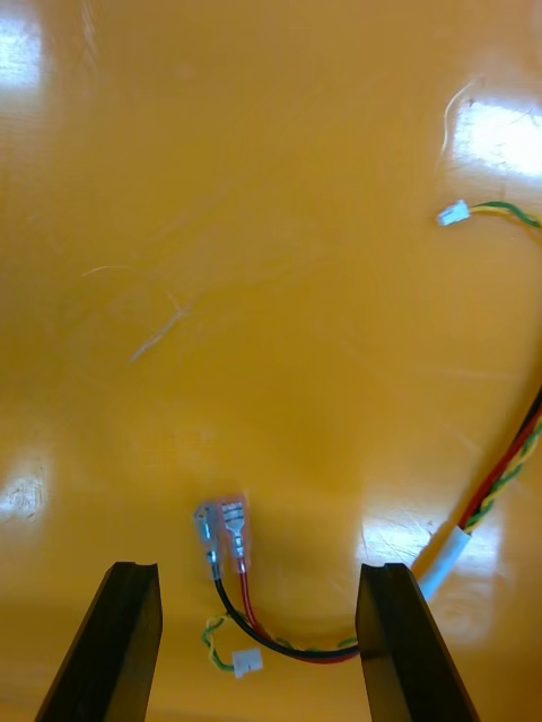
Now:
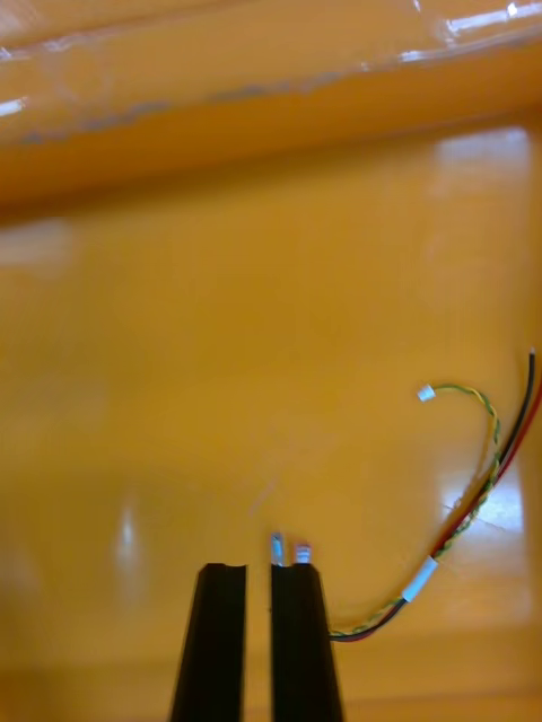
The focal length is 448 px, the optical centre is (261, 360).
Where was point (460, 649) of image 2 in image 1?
hidden
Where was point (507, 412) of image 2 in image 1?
out of view
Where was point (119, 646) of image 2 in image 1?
out of view
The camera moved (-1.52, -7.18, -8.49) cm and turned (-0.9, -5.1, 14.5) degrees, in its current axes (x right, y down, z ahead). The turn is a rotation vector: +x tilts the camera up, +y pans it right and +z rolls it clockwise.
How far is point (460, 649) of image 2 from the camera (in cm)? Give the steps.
Match in image 1: hidden, so can't triangulate
Depth ≈ 22.0 cm
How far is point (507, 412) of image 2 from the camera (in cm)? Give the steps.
Match in image 1: out of view, so can't triangulate
Depth ≈ 18.0 cm
